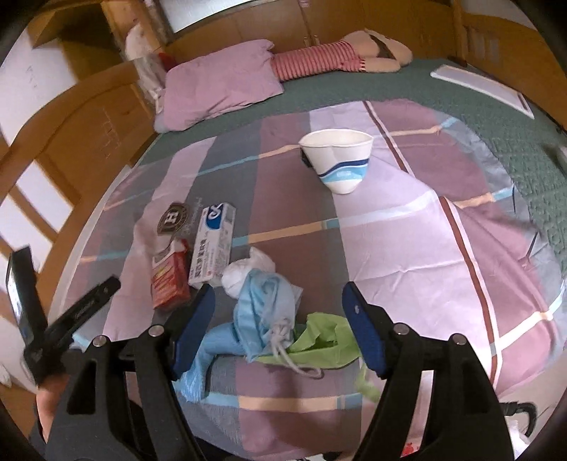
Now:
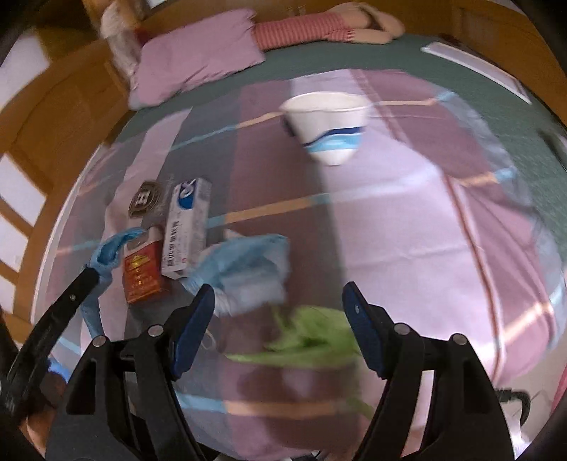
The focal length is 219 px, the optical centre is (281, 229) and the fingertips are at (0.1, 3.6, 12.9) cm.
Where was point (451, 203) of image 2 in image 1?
[447, 224]
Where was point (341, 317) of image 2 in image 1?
[345, 321]
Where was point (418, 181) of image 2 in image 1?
[418, 205]
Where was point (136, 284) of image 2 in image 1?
[160, 291]
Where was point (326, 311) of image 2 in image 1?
[333, 318]
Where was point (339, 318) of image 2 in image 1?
[344, 322]
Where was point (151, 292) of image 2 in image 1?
[171, 297]
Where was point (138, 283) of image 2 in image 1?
[161, 290]
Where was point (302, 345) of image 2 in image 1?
[311, 346]
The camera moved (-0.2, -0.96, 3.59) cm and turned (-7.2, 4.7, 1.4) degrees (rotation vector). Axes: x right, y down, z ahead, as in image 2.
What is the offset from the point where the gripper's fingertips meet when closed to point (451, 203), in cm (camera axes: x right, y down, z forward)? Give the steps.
Same point in image 1: (447, 224)
Lens distortion: large, but it has little effect on this depth
Corrected for the turn = (447, 224) rotated by (7.2, -4.7, -1.4) degrees = (422, 194)
Parallax in x = 422 - 451 = -29 px
Pixels from centre = 422 - 281 = 141 px
Depth = (focal length * move right - pixels from centre * move ahead) / parallax = (219 * (-0.2) - 141 * 3.59) / (-29) = (-43.8 - 506.19) / (-29) = -549.99 / (-29) = 19.0 cm
Right of the camera ≈ 19.3 cm
Down from the camera ≈ -3.0 cm
Offset = (right, down, depth) - fingertips = (19.3, -3.0, 19.0) - (0.1, 3.6, 12.9) = (19.2, -6.6, 6.1) cm
If I closed now, would that point be between the fingertips? no
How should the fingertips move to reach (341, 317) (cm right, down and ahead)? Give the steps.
Same point in image 1: (345, 321)
Lens distortion: small
Corrected for the turn = (345, 321) rotated by (7.2, -4.7, -1.4) degrees = (325, 287)
Parallax in y = 287 - 317 = -30 px
Pixels from centre = 287 - 229 = 58 px
Depth = (focal length * move down - pixels from centre * move ahead) / parallax = (219 * (-0.96) - 58 * 3.59) / (-30) = (-210.24 - 208.22) / (-30) = -418.46 / (-30) = 13.9 cm
Right of the camera ≈ 4.2 cm
Down from the camera ≈ 6.1 cm
Offset = (right, down, depth) - fingertips = (4.2, 6.1, 13.9) - (0.1, 3.6, 12.9) = (4.1, 2.5, 1.0) cm
If I closed now, would that point be between the fingertips? no
